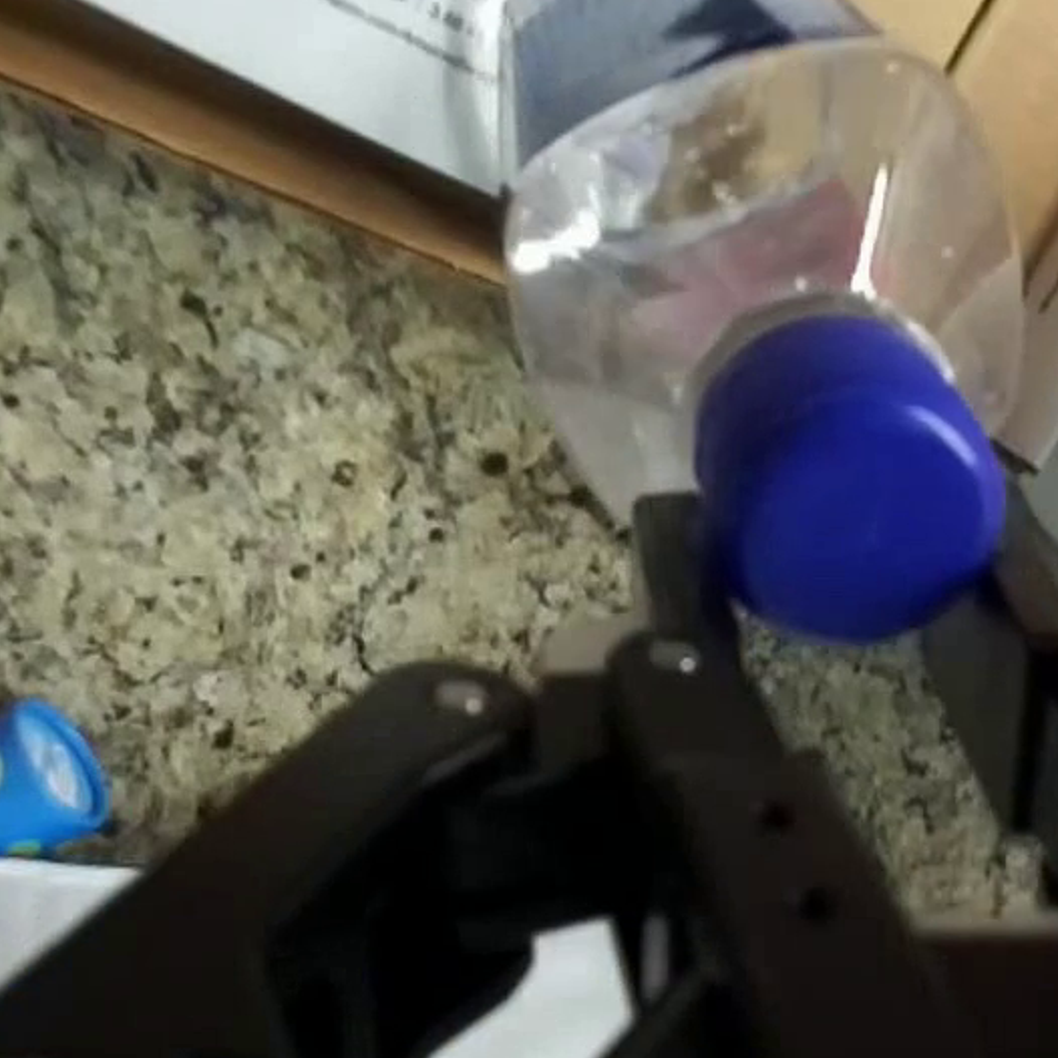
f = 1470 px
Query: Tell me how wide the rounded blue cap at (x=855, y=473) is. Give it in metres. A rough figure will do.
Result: 0.03 m
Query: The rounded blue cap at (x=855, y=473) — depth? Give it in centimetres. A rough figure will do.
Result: 14 cm
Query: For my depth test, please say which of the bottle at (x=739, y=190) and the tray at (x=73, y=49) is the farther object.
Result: The tray
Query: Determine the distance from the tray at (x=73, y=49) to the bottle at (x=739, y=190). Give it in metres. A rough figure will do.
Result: 0.16 m
